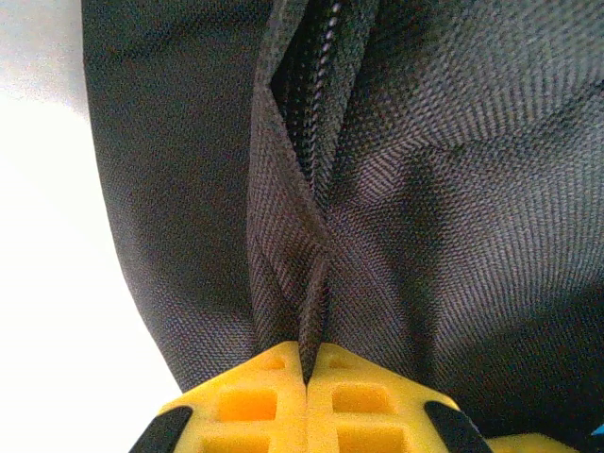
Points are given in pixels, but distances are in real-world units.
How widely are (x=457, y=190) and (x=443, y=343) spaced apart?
0.049m

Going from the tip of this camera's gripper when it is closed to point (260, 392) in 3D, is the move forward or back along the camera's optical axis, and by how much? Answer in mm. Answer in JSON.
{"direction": "back", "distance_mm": 22}

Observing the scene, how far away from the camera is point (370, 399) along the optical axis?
0.072 metres

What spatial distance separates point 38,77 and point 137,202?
4.4cm

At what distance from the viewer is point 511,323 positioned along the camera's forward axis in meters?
0.113

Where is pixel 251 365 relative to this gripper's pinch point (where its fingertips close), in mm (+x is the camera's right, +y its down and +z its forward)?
(-12, -5, -15)

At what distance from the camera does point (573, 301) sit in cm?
11.2

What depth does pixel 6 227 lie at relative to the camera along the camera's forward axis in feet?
0.375

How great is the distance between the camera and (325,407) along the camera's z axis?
6.3 cm

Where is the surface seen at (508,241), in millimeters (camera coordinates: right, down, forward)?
(56, 4, 101)

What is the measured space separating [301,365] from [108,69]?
0.320ft

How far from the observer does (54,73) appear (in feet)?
0.350

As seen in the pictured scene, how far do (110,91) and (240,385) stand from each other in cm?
9.0

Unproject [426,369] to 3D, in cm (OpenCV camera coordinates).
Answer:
(4.0, 4.6, 11.9)

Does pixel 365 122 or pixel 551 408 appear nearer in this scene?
pixel 365 122

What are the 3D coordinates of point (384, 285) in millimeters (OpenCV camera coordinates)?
(25, 18, 112)

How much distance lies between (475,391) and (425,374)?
0.69 inches

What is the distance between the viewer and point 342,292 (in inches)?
4.30

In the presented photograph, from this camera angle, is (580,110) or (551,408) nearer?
(580,110)

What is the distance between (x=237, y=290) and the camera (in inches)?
4.43

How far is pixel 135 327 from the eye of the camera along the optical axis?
15.7 cm

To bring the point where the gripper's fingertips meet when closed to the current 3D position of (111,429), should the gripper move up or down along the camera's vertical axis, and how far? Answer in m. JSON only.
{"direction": "down", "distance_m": 0.060}

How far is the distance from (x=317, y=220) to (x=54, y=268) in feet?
0.337

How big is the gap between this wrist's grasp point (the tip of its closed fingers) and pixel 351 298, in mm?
25
